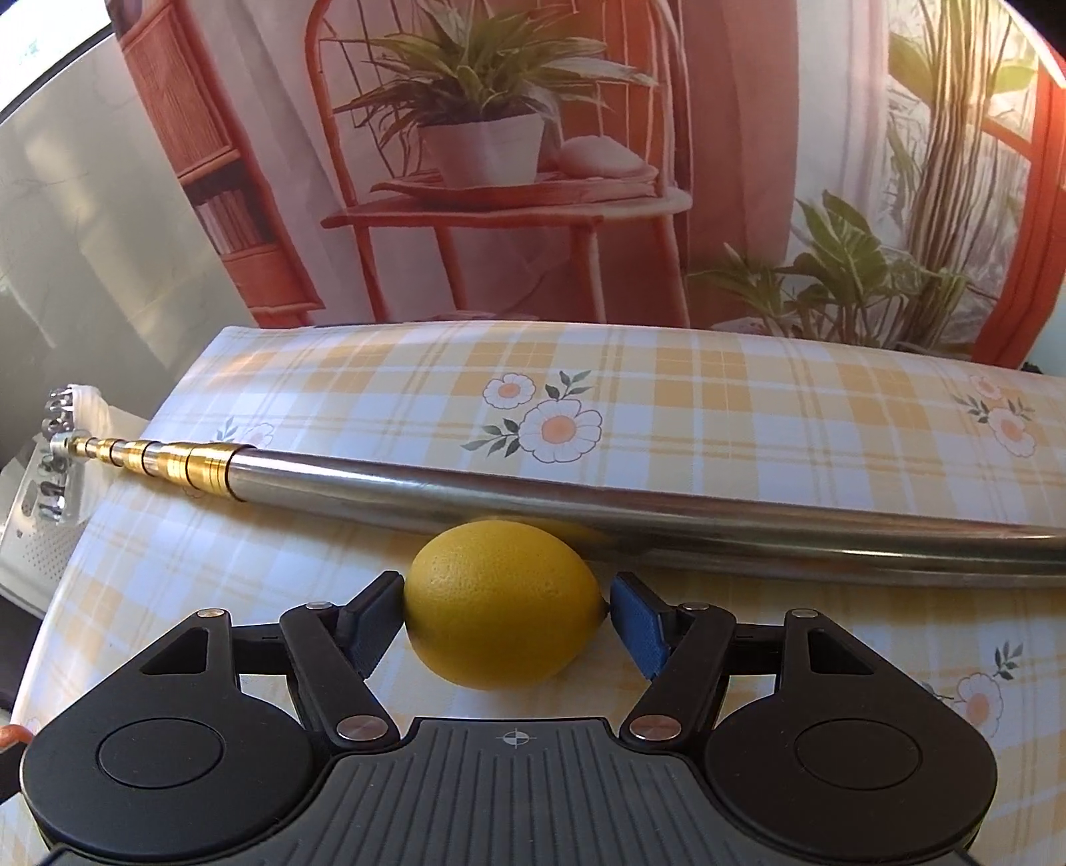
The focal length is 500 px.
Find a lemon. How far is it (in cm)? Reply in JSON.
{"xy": [504, 603], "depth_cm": 11.8}
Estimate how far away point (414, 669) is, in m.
0.174
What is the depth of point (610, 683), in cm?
15.8
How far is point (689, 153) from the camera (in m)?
0.406
